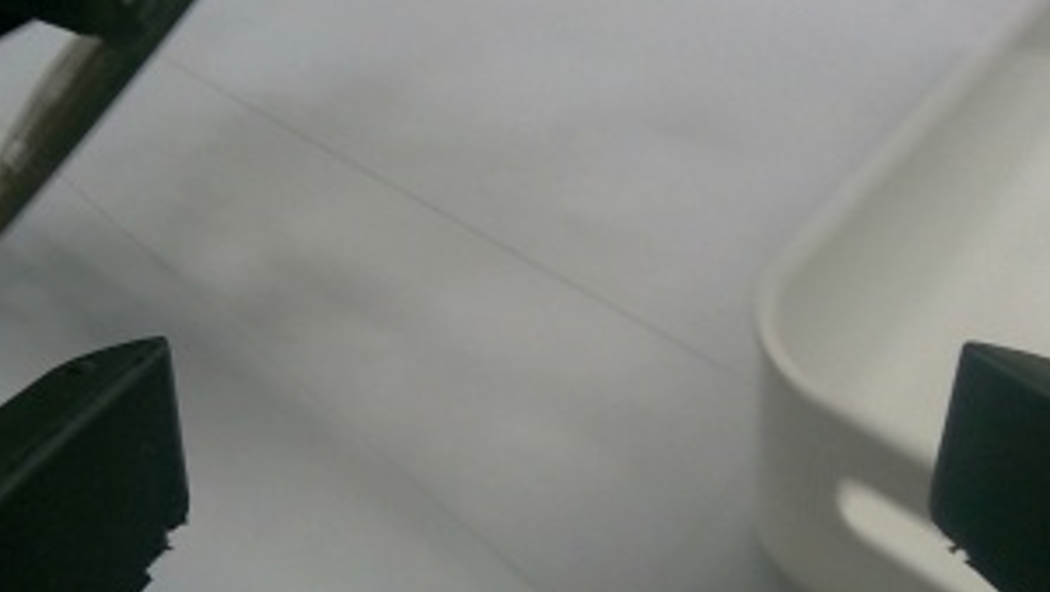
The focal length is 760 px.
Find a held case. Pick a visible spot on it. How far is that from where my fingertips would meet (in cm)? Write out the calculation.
Where the fingertips would meet: pixel (545, 369), depth ≈ 11.2 cm
Held case: pixel (99, 64), depth ≈ 25.0 cm
Ahead = object depth - fingertip depth = 25.0 - 11.2 = 13.8 cm
Right of the fingertips ≈ -13.6 cm
Down from the fingertips ≈ -9.2 cm
Distance = √(ahead² + right² + down²) = √(13.8² + (-13.6)² + (-9.2)²) = 21.4 cm
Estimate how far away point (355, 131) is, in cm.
37.4
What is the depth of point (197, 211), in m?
0.359
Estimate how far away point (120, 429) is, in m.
0.075
